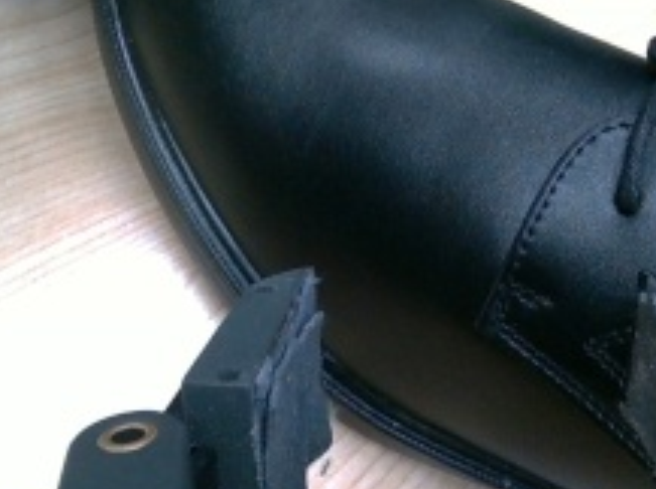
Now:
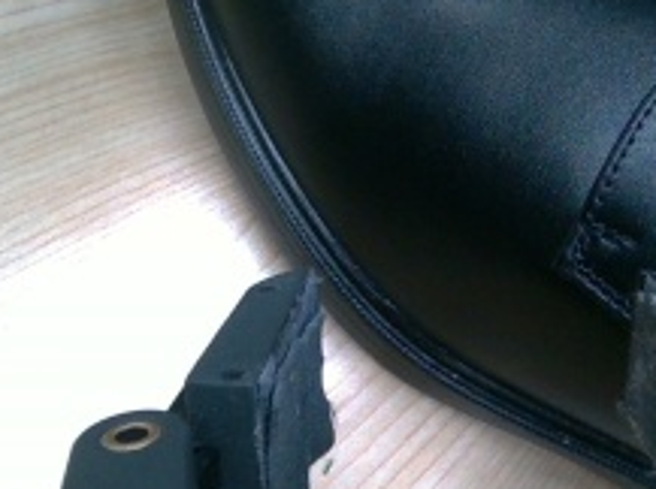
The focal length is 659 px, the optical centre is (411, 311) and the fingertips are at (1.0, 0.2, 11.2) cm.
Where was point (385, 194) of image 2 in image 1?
[319, 250]
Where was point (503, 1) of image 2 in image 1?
[425, 64]
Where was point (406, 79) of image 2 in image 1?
[333, 142]
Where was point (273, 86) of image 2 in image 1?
[207, 146]
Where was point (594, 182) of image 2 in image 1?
[512, 244]
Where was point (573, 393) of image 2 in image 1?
[507, 441]
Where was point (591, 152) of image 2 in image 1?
[509, 214]
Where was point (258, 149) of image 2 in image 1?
[195, 207]
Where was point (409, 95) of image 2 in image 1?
[336, 156]
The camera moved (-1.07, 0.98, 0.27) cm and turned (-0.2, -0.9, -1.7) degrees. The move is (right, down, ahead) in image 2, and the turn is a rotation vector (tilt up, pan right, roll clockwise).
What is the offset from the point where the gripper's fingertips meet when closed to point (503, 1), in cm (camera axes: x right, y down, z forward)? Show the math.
Same point in image 1: (425, 64)
Lens distortion: small
Without the rotation = (425, 64) rotated by (0.2, 0.9, 1.7) degrees = (443, 62)
Shift in y = 62 - 1 = 61 px
Pixels from centre = 62 - 311 = -249 px
Depth = (focal length · move down - pixels from centre · move ahead) / shift = (659 · 0.98 - (-249) · 0.27) / 61 = (645.82 - (-67.23)) / 61 = 713.05 / 61 = 11.7 cm
Right of the camera = (x - centre x) · depth / focal length = (503 - 411) · 11.7 / 659 = 1.6 cm
Down from the camera = (y - centre y) · depth / focal length = (1 - 311) · 11.7 / 659 = -5.5 cm
Offset = (right, down, depth) - fingertips = (1.6, -5.5, 11.7) - (1.0, 0.2, 11.2) = (0.6, -5.7, 0.5) cm
Between the fingers? no
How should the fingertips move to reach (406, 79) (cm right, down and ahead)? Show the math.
Same point in image 1: (333, 142)
Lens distortion: small
Without the rotation = (333, 142) rotated by (0.2, 0.9, 1.7) degrees = (348, 138)
Shift in y = 138 - 79 = 59 px
Pixels from centre = 138 - 311 = -173 px
Depth = (focal length · move down - pixels from centre · move ahead) / shift = (659 · 0.98 - (-173) · 0.27) / 59 = (645.82 - (-46.71)) / 59 = 692.53 / 59 = 11.7 cm
Right of the camera = (x - centre x) · depth / focal length = (406 - 411) · 11.7 / 659 = -0.1 cm
Down from the camera = (y - centre y) · depth / focal length = (79 - 311) · 11.7 / 659 = -4.1 cm
Offset = (right, down, depth) - fingertips = (-0.1, -4.1, 11.7) - (1.0, 0.2, 11.2) = (-1.1, -4.3, 0.5) cm
Between the fingers? no
